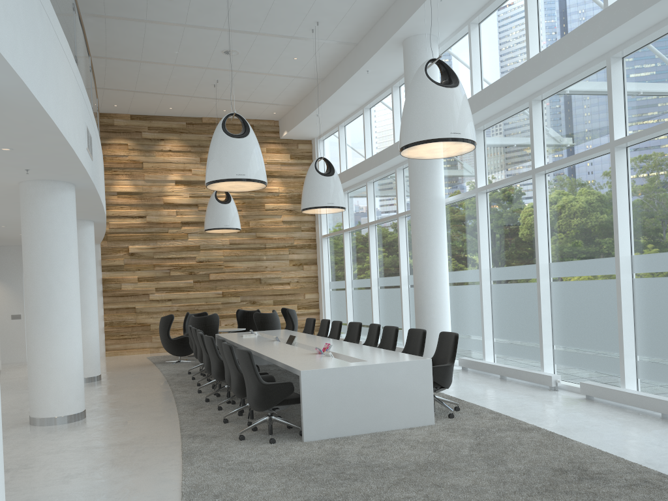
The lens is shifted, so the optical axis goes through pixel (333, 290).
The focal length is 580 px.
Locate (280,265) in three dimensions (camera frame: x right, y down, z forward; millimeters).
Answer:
(-1594, -742, 17349)

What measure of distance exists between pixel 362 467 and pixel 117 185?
44.1 ft

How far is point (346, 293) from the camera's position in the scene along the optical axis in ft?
52.4

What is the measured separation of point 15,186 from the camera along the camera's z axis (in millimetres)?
7653

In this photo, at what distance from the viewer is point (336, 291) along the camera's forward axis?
17031 millimetres

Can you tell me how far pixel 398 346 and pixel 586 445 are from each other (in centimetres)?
785

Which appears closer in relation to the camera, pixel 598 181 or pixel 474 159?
pixel 598 181

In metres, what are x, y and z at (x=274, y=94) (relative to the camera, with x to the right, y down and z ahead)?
(-1.54, -5.10, 15.09)

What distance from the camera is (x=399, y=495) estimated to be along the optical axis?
4.26 m

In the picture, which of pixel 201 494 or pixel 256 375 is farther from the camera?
pixel 256 375

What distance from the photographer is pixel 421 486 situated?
4423 mm

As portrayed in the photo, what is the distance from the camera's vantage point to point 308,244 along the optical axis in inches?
692

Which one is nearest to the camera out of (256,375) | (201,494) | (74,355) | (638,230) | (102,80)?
(201,494)

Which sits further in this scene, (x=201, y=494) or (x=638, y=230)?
(x=638, y=230)

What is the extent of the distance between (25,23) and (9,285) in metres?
12.9

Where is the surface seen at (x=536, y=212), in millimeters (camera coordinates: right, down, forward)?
(2991, -1155, 8543)

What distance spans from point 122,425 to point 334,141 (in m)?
11.6

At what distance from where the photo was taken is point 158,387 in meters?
10.0

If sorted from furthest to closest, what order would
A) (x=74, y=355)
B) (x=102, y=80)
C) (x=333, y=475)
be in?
(x=102, y=80) → (x=74, y=355) → (x=333, y=475)

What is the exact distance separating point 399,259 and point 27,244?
7.88 metres

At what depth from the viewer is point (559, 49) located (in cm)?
733

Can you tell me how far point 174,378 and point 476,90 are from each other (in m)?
7.60

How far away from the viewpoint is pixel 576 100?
7867mm
